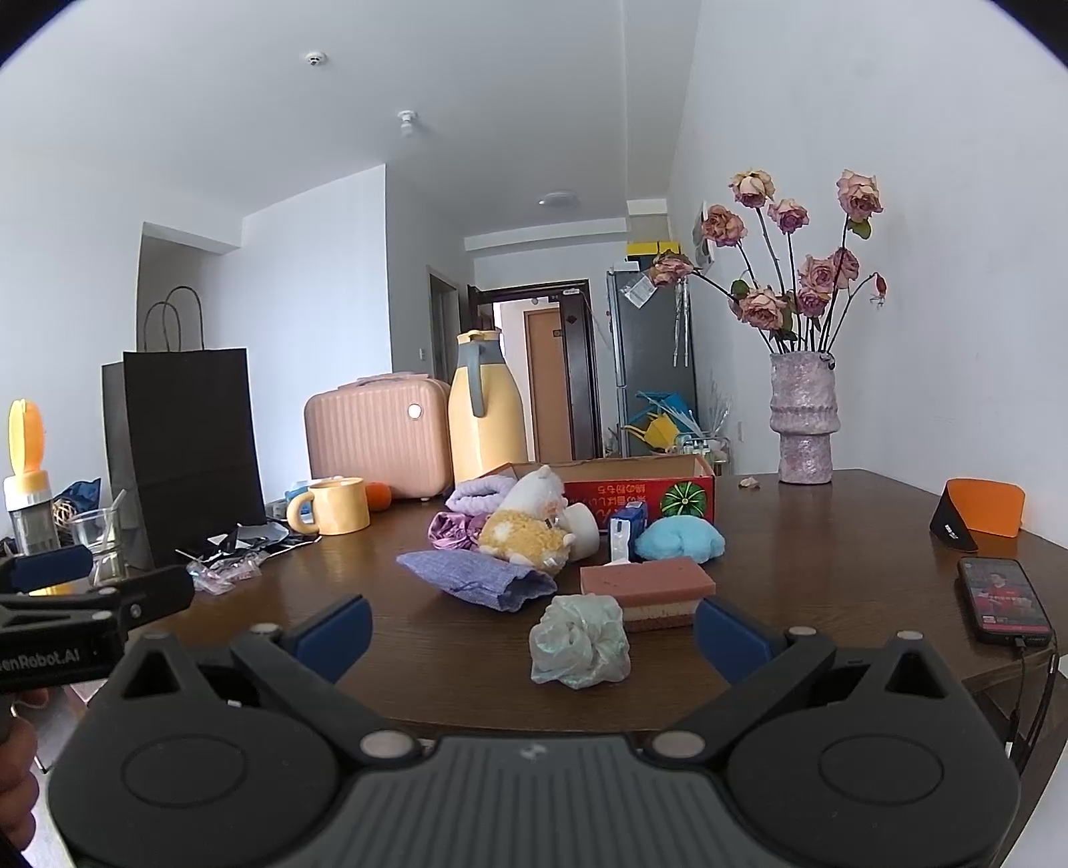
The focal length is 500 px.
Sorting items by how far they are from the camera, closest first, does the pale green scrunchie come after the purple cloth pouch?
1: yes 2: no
2

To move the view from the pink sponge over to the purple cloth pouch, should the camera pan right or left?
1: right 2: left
2

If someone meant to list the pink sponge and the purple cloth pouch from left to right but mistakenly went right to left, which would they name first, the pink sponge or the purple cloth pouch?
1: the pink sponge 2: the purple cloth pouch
1

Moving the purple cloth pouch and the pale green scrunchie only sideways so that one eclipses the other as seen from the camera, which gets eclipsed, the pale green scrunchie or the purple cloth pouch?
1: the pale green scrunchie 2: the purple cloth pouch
2

